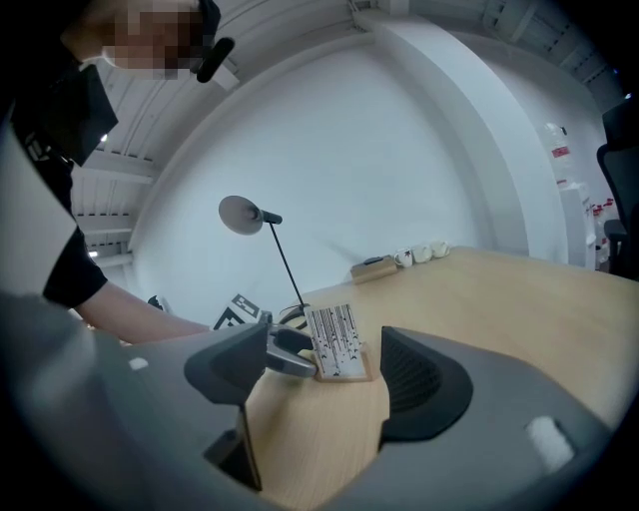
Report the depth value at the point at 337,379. 21.9 cm.
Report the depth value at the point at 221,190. 109.2 cm.
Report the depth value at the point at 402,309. 36.8 cm.
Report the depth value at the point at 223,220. 44.3 cm.
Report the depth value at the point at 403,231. 76.8 cm.
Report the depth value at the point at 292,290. 99.9 cm.
